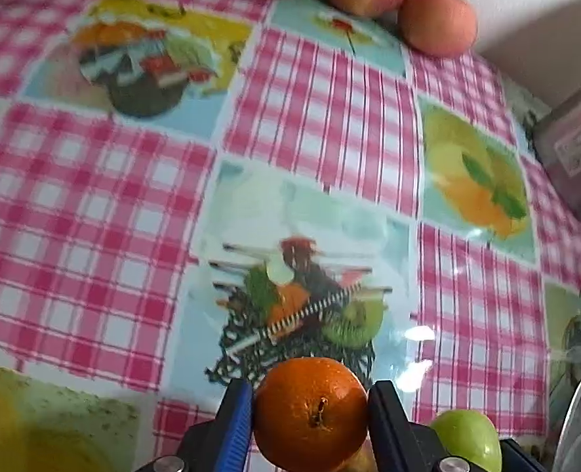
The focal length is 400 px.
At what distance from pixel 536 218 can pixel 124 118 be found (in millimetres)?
306

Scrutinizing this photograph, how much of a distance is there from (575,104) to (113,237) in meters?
0.396

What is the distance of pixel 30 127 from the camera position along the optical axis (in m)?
0.173

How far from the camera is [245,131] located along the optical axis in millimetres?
215

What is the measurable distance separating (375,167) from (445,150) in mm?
72

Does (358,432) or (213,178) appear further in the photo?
(213,178)

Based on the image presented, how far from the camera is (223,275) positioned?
180mm

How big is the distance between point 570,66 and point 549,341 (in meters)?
0.327

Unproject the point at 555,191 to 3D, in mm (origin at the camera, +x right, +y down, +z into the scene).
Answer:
(253, -50, 327)

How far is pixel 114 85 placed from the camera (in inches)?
7.81

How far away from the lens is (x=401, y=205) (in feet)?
0.770

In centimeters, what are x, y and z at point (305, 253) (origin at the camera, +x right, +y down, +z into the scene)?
(0.7, 0.9, 19.9)

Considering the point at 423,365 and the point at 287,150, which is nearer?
the point at 423,365

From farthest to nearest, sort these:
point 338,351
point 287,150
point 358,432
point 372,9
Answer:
point 372,9 → point 287,150 → point 338,351 → point 358,432

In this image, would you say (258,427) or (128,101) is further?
(128,101)

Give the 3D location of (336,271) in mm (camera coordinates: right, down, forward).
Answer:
(23, 18, 201)

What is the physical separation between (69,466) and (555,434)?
29.3 cm

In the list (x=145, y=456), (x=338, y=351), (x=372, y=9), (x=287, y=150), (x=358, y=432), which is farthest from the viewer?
(x=372, y=9)

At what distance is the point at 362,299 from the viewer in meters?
0.200

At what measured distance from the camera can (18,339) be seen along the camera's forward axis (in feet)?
0.444

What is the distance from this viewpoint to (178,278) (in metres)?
0.172

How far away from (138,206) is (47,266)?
51 mm

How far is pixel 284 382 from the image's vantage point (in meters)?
0.112
